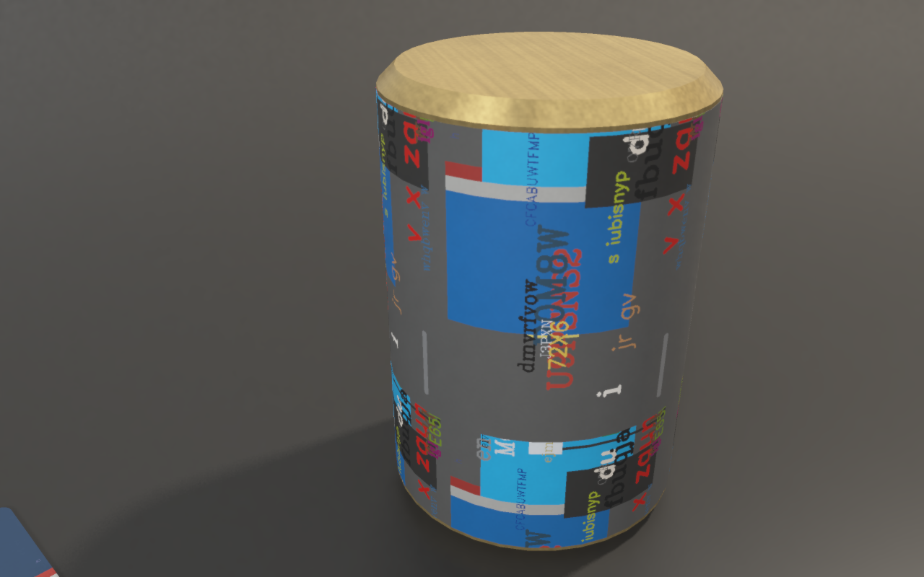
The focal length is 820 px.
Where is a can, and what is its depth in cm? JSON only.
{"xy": [541, 275], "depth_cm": 15.9}
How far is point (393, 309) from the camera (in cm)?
19.1
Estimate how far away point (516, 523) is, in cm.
19.0
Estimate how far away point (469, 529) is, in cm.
19.5
